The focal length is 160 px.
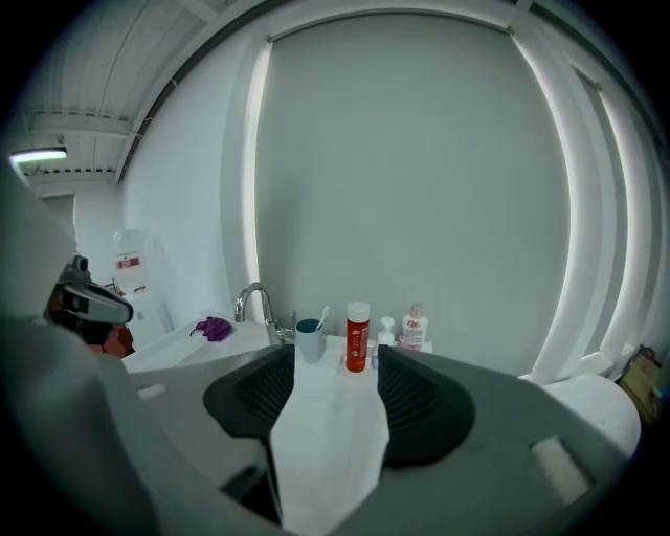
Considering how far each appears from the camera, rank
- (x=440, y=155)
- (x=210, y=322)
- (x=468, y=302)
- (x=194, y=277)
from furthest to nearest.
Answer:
(x=194, y=277) → (x=210, y=322) → (x=468, y=302) → (x=440, y=155)

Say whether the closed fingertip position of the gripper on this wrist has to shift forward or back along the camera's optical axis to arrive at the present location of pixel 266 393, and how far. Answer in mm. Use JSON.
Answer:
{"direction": "back", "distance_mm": 45}

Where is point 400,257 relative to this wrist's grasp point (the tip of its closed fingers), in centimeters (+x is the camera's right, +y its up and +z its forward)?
(24.3, 9.2, 44.0)

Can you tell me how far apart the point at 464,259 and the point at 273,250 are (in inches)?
30.48

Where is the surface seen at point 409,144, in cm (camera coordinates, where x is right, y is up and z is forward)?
(27.1, 44.7, 45.7)

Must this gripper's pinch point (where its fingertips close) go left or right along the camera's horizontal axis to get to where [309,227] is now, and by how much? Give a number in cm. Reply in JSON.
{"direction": "left", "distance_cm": 9.7}

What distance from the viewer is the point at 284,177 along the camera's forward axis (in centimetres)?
60.6

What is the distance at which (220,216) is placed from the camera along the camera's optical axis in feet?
1.74

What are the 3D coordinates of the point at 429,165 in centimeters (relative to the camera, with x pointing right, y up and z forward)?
(33.5, 36.2, 45.5)

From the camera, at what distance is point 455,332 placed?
0.53 m

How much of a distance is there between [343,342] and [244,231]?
2.142ft

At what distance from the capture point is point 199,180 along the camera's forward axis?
0.53m

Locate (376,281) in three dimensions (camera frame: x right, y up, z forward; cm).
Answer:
(15.6, -5.0, 58.6)

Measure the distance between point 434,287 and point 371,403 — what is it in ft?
1.45

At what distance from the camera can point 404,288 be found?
22.13 inches

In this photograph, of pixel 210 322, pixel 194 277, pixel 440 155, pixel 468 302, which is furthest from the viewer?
pixel 194 277

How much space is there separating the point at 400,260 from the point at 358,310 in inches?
10.47

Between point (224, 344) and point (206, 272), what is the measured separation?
33.9 centimetres

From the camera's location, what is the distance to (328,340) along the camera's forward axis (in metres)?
0.59

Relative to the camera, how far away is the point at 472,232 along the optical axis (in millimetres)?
456

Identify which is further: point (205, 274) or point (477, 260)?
point (205, 274)

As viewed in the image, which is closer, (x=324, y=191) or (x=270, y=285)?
(x=324, y=191)

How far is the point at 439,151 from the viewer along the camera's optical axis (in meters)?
0.43

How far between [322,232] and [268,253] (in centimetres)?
28.2

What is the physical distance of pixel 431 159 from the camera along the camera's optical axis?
447 mm

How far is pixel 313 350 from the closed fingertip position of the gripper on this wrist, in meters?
0.41

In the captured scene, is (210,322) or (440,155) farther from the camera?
(210,322)
